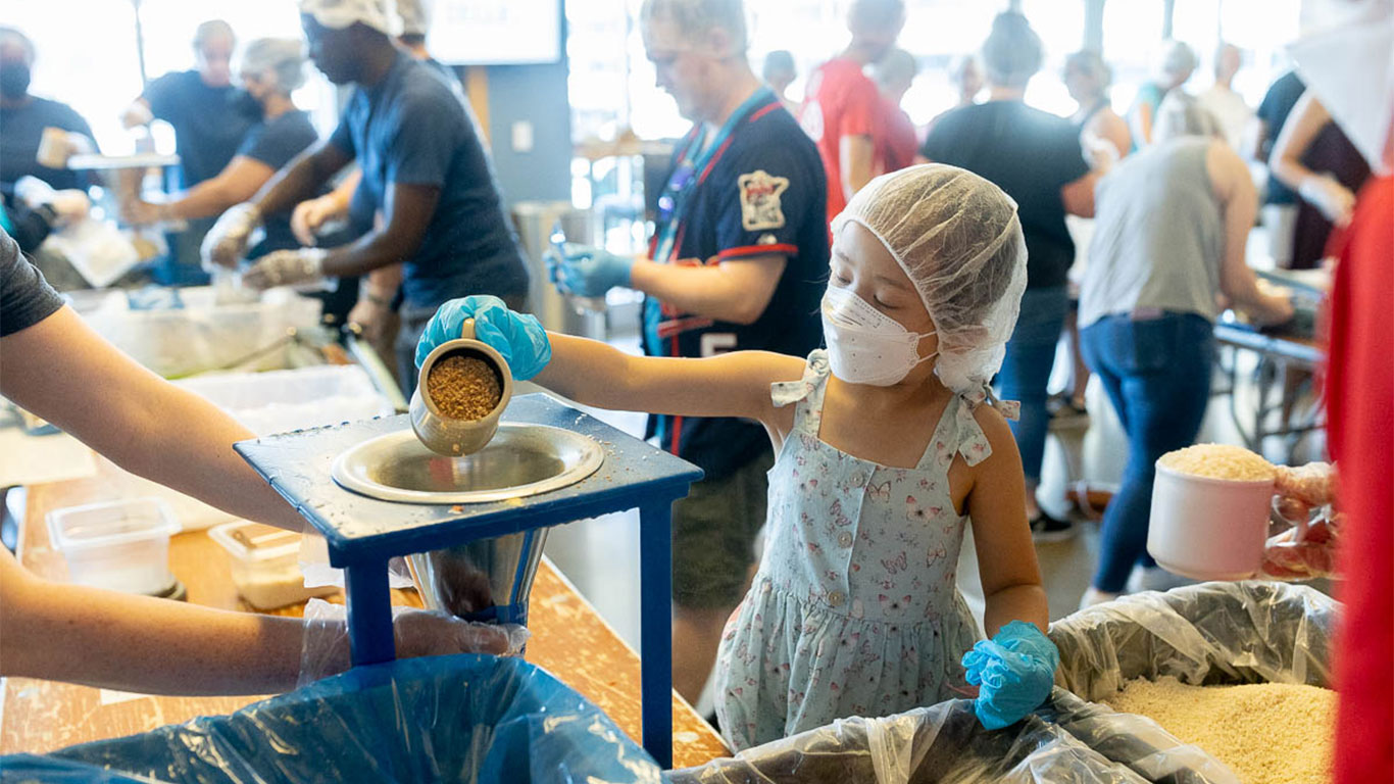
Roughly how long would you say the food packing funnel stand @ column 460, row 525 is, in mm?
Around 374 mm, longest side.
Looking at the metal measuring cup @ column 446, row 426, how wide is it, in mm?
It measures about 76 mm.
Compute the depth of the metal measuring cup @ column 446, row 426 in camera coordinates. Give it in mm.
Close to 1247 mm.
